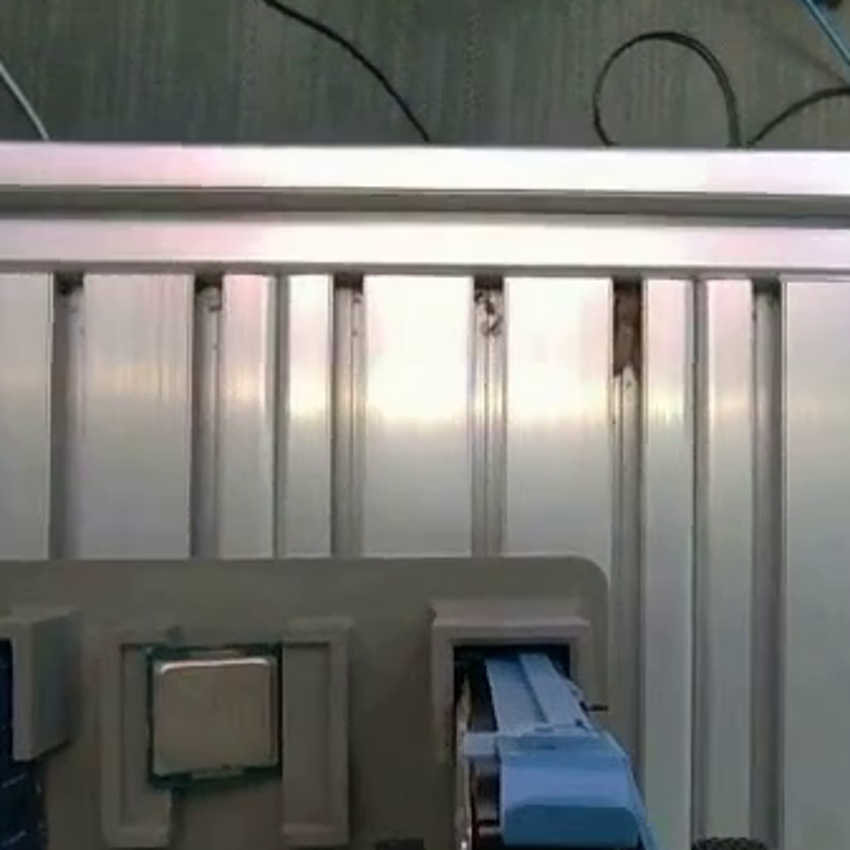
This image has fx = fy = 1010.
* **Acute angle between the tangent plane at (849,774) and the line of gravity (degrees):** 90 degrees
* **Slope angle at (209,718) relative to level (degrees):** 9 degrees
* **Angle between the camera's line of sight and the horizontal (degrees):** 84 degrees
